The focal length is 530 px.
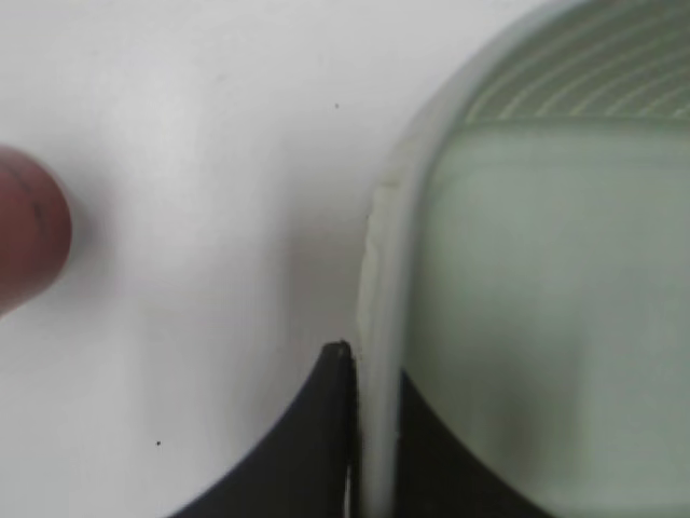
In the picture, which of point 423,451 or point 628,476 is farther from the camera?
point 628,476

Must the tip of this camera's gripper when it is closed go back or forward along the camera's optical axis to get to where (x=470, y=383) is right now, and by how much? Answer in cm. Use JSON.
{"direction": "forward", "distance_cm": 6.7}

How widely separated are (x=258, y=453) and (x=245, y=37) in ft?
0.501

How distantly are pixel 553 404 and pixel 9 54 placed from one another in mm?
225

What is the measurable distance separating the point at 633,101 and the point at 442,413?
0.124 metres

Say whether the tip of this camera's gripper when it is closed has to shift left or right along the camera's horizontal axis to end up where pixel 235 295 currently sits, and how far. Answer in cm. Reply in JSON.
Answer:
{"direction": "left", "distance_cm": 4.4}

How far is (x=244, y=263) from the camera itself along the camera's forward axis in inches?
7.73

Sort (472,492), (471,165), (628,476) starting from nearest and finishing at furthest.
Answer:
(472,492) < (471,165) < (628,476)

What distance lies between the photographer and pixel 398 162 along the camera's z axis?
0.628 feet

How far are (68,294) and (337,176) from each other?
4.17 inches

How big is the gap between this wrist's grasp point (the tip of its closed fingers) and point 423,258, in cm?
7.1

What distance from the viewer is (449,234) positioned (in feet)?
0.593

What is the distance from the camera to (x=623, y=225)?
0.605ft

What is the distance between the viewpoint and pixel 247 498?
0.065 m

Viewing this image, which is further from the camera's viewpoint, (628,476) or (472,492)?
(628,476)

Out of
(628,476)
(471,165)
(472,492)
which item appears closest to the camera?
(472,492)

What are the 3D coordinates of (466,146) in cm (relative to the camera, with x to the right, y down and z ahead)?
(3.9, -3.3, 17.7)

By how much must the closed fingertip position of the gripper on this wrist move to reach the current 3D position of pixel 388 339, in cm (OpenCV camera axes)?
(1.2, 0.1, 6.5)

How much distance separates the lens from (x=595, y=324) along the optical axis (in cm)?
18.9

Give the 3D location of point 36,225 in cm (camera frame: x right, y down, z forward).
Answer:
(-9.9, -0.6, 17.0)

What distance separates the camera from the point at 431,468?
0.072 metres

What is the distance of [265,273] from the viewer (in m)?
0.197

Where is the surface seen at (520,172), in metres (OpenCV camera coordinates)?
(0.058, -0.024, 0.179)

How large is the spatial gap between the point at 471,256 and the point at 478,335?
0.028m

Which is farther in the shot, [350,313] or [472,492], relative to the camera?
[350,313]

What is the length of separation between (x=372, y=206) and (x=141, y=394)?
0.111m

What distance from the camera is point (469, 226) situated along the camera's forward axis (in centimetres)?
18.1
